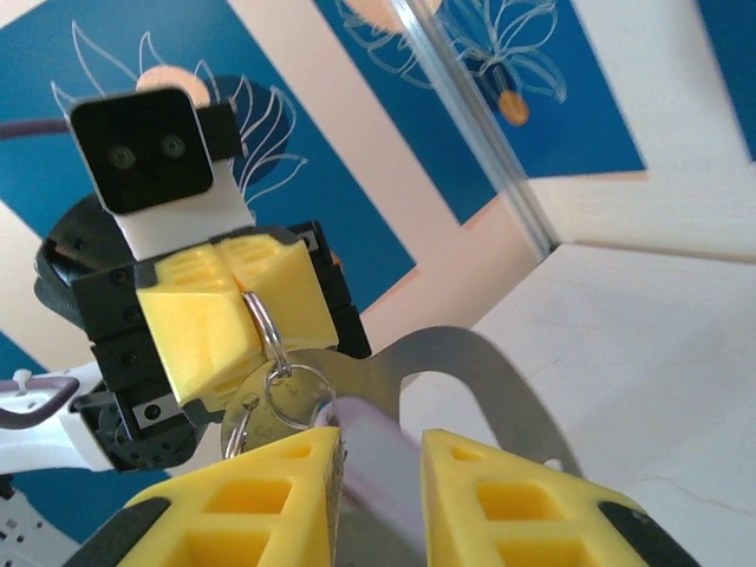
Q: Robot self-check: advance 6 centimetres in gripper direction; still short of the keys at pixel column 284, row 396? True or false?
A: False.
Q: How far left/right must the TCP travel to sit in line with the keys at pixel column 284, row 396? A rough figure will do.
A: From here, 3 centimetres left.
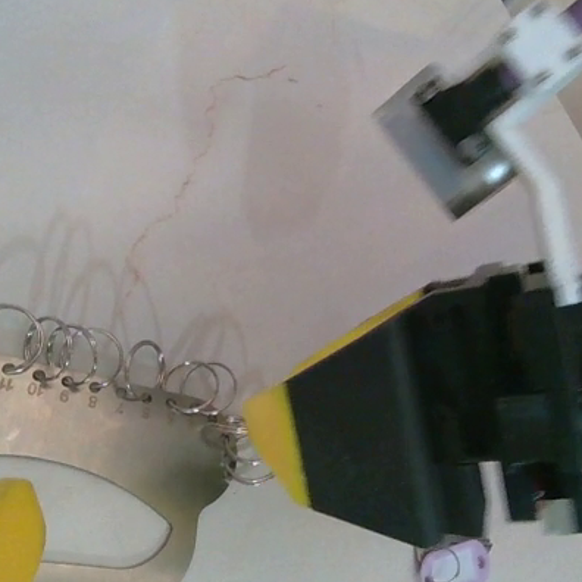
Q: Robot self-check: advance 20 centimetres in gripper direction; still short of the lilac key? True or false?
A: False.
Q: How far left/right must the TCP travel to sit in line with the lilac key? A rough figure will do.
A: From here, 7 centimetres right.
